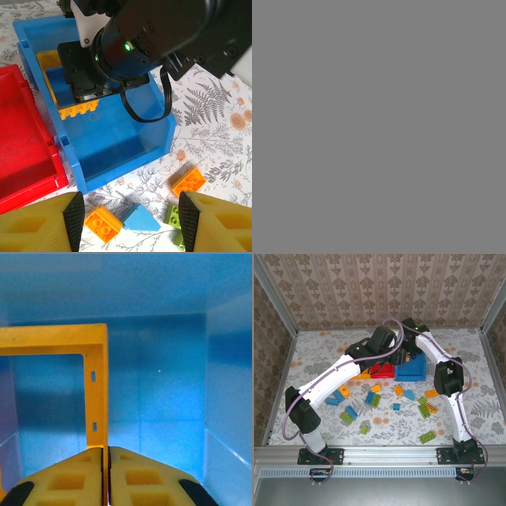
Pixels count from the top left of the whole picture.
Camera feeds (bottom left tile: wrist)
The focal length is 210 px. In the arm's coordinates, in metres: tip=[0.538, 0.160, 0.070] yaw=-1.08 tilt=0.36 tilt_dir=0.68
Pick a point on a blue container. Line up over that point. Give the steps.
Blue container: pixel (160, 399)
Where the gripper would land: (109, 424)
Gap right in the image ~ 0.033 m
Gap up in the image ~ 0.017 m
Image right, in the arm's axes = (cos(yaw), sin(yaw)) = (cos(-1.08), sin(-1.08)) = (0.471, -0.882)
Image up, in the arm's axes = (-sin(yaw), cos(yaw)) = (0.882, 0.471)
Move = gap right * image right + gap up * image up = 0.033 * (0.471, -0.882) + 0.017 * (0.882, 0.471) = (0.031, -0.021) m
New position = tip + move = (0.538, 0.160) + (0.031, -0.021) = (0.569, 0.139) m
Distance to move = sqrt(0.031**2 + (-0.021)**2) = 0.037 m
Lined up before the move (within 0.02 m)? 0.037 >= 0.02, so no
